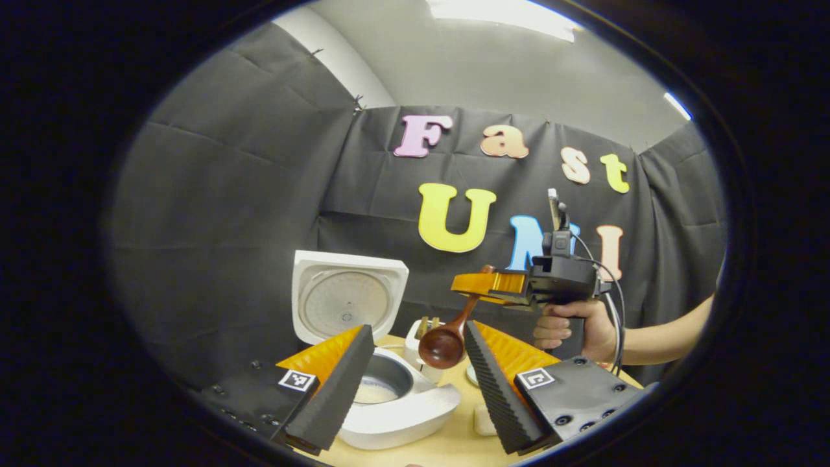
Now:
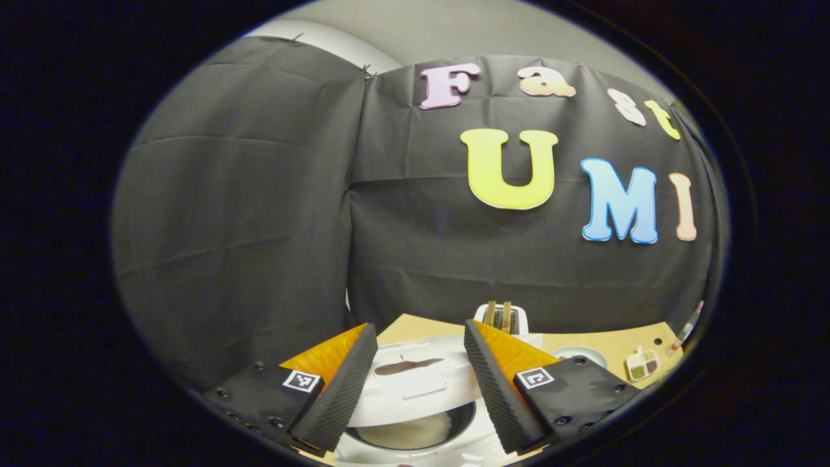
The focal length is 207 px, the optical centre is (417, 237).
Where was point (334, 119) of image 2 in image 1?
[321, 149]
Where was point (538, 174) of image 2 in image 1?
[473, 226]
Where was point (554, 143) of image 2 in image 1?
[492, 201]
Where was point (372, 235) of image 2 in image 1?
hidden
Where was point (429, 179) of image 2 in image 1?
[388, 218]
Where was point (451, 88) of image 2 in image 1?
[423, 139]
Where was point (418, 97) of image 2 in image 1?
[394, 143]
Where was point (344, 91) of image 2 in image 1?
[335, 120]
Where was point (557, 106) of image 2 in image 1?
[506, 167]
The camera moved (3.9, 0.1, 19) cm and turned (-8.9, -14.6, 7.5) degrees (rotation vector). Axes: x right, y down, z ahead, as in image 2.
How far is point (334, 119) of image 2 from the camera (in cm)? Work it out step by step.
In image 1: (321, 149)
Lens distortion: too large to triangulate
Depth: about 75.2 cm
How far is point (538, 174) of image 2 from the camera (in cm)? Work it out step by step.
In image 1: (473, 226)
Lens distortion: too large to triangulate
Depth: about 59.1 cm
